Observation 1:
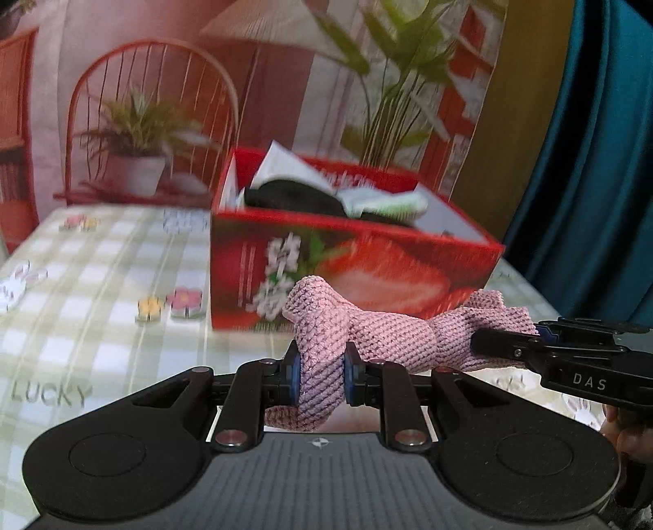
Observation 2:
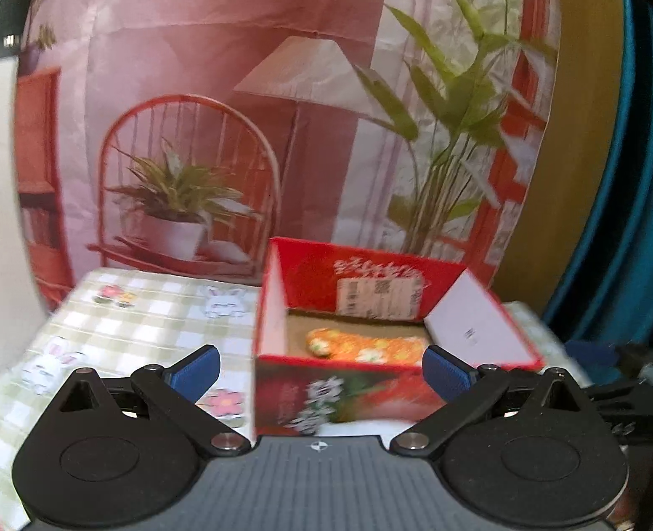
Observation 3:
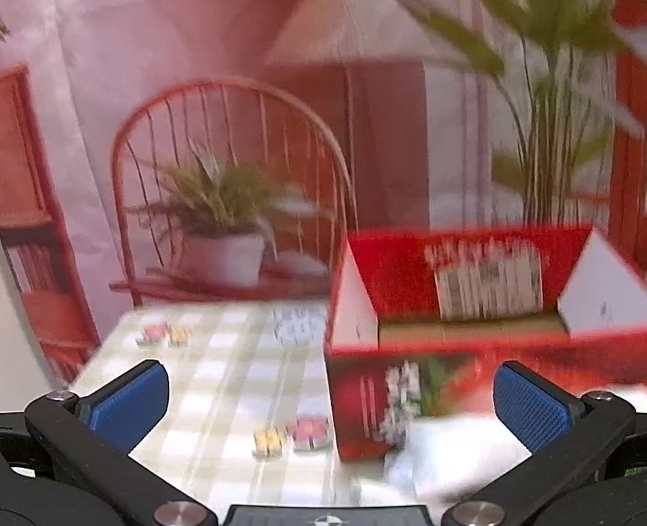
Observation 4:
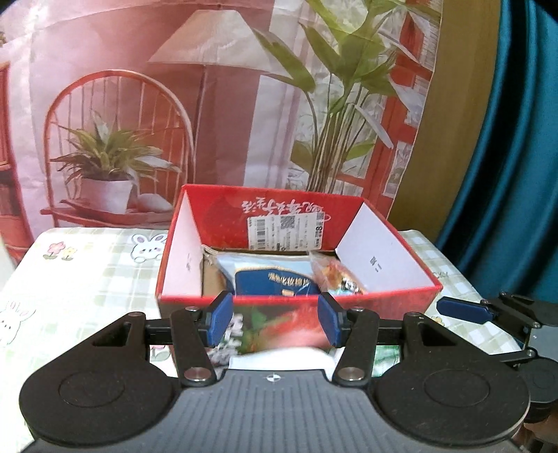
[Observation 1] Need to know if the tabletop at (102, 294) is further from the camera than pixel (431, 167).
no

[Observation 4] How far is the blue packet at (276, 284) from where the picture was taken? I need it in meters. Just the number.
0.309

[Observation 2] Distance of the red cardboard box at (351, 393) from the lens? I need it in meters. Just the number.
0.245

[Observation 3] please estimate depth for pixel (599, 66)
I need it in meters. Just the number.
0.560

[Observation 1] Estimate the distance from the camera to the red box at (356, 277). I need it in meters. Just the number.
0.270

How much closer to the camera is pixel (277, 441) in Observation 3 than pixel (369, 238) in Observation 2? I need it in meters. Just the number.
0.134

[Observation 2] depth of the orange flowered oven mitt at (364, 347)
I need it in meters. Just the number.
0.397

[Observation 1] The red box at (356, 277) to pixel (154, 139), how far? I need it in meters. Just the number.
0.491

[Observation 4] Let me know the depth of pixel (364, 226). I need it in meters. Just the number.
0.401

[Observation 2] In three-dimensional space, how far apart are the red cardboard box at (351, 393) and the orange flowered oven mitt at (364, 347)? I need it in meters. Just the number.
0.155

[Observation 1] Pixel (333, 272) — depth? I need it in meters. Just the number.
0.263

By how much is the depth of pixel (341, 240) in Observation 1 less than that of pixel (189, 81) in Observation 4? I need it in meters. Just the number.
0.161

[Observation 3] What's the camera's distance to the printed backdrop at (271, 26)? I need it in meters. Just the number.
0.620

